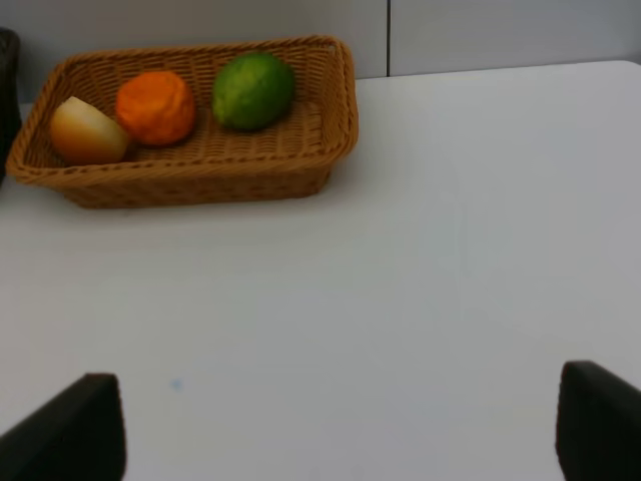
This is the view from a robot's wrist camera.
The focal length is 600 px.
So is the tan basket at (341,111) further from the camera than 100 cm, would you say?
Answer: no
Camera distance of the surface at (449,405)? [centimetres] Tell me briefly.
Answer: I'd estimate 39.6 cm.
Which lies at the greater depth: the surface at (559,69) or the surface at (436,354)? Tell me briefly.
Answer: The surface at (559,69) is the farther one.
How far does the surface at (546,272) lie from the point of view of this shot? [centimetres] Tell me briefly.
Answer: Around 47.2 cm.
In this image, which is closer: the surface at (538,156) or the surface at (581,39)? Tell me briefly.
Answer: the surface at (538,156)
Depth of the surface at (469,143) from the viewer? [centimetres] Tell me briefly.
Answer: 59.6 cm.
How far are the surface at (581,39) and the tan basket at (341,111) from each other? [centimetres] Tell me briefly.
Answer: Close to 31.9 cm.
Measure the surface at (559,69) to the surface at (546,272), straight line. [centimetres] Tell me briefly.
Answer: Around 31.9 cm, point to point.
